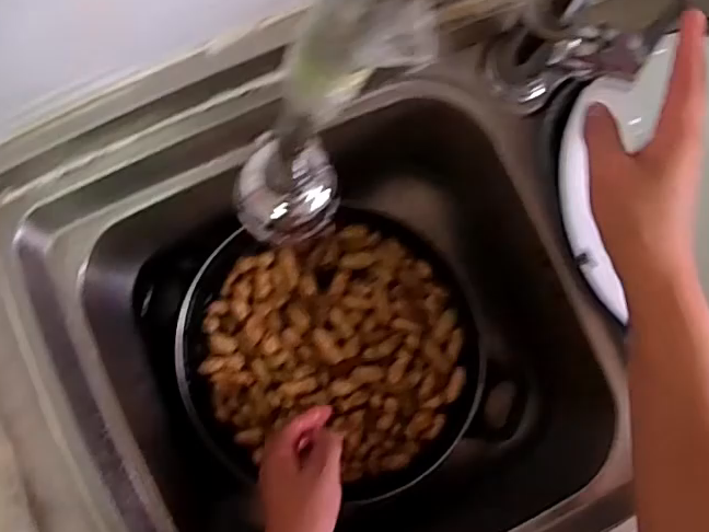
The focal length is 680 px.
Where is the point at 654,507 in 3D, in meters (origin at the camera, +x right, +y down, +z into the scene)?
(0.163, 0.140, 0.334)

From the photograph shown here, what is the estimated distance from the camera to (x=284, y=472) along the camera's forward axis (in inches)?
19.23

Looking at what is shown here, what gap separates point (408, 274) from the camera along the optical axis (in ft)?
2.052

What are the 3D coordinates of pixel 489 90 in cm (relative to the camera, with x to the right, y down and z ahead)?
(10.5, -13.6, 50.6)

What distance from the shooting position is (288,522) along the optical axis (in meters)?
0.457

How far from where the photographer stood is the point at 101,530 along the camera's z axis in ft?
1.455

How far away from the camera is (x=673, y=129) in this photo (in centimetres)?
33.1

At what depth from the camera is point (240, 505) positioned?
22.43 inches

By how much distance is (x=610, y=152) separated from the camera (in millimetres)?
336

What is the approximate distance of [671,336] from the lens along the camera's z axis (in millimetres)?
324

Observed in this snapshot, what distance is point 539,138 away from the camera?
50.1cm
